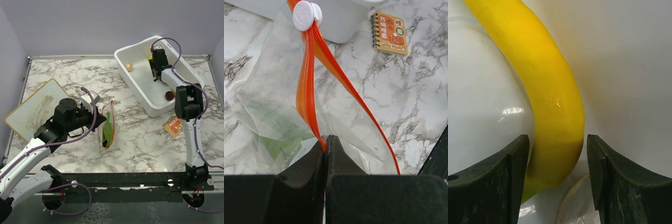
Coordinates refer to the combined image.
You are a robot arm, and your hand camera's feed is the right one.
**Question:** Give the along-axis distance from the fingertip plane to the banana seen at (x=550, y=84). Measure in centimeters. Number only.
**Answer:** 1.1

